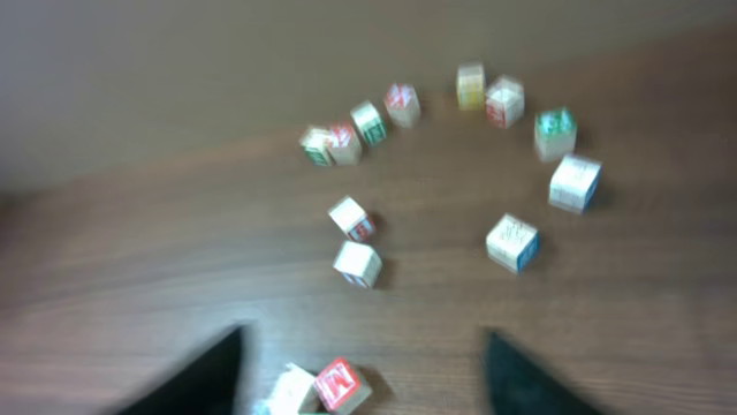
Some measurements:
In the picture, would the green-edged block at (554,121) be moved right or left to get to the red-edged block at (343,390)?
Left.
With the blue-faced cube at (513,238) as reference, answer right or left: where is the red-edged block at (343,390) in the image?
Left.
Is the blue-faced cube at (513,238) narrow enough for the robot's fingers, which open to 8.1 centimetres? Answer yes or no.
Yes.
Compared with the red-edged block at (343,390), is the green-edged block at (554,121) down or up in the picture?
Up.
Picture-wise, is the red-edged block at (343,390) up or down from the blue-faced cube at (513,238)?
Down.
